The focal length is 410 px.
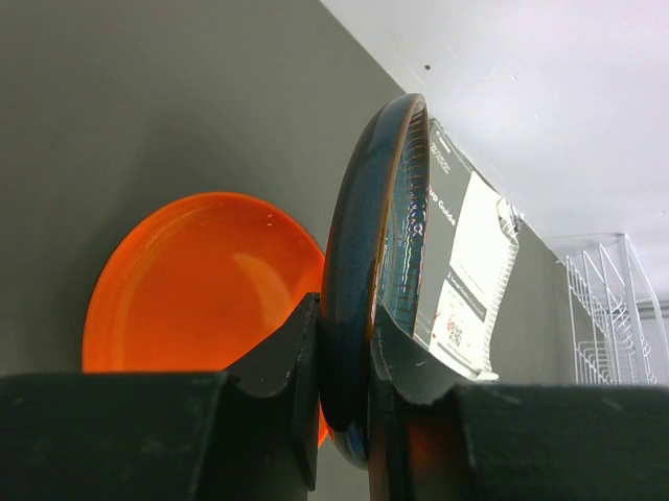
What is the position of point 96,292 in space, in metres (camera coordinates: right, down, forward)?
(-0.095, 0.016, 0.158)

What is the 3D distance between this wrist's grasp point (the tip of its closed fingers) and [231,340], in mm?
97

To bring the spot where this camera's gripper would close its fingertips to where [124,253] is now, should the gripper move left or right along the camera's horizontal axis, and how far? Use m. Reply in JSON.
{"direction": "left", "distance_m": 0.090}

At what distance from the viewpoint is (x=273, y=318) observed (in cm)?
24.1

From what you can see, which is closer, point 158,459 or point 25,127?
point 158,459

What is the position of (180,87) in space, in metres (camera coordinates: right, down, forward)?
(-0.094, -0.097, 0.239)

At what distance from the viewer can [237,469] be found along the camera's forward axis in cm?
4.6

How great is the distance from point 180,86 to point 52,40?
63 mm

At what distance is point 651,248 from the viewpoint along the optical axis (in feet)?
2.270

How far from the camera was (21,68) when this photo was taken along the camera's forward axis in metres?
0.181

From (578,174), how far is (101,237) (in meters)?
0.562

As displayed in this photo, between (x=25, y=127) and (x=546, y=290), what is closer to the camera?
(x=25, y=127)

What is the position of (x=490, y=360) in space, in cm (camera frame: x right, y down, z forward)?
(17.2, 12.5, 46.4)

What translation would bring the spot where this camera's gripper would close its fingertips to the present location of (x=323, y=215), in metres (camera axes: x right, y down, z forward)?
(-0.013, -0.046, 0.157)

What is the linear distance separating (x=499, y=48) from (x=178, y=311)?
37.2cm

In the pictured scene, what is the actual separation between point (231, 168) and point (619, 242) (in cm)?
69.2

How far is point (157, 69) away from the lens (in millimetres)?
230

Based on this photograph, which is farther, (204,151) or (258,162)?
(258,162)

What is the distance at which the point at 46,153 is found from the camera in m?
0.182

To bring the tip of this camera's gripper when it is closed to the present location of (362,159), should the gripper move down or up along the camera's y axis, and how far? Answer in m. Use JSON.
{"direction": "up", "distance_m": 0.043}

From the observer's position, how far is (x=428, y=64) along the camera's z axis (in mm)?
411

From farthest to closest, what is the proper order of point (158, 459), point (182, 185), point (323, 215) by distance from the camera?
1. point (323, 215)
2. point (182, 185)
3. point (158, 459)

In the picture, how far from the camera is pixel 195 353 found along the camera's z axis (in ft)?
0.668

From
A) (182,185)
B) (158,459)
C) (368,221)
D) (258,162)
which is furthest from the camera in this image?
(258,162)

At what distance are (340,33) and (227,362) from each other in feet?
1.013

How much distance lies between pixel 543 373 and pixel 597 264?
0.303 metres

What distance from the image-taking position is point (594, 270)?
2.543 ft
